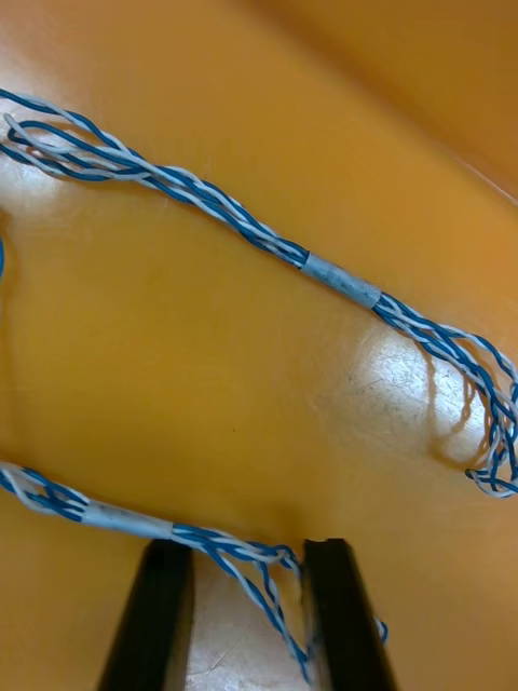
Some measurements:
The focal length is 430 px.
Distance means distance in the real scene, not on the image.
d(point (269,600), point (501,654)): 7.4 cm
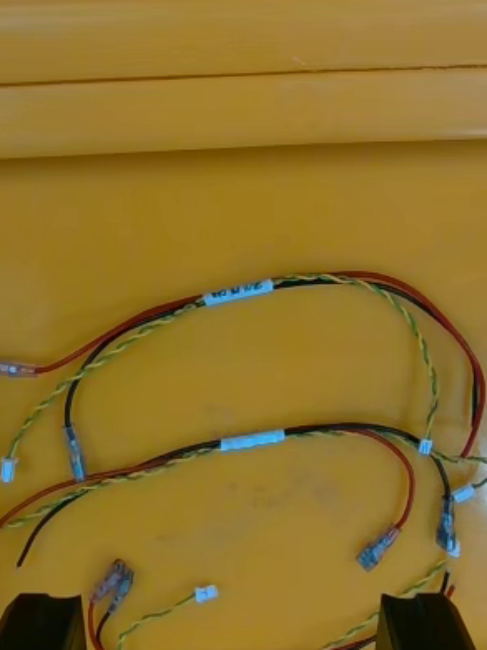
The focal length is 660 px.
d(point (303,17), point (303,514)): 19.0 cm
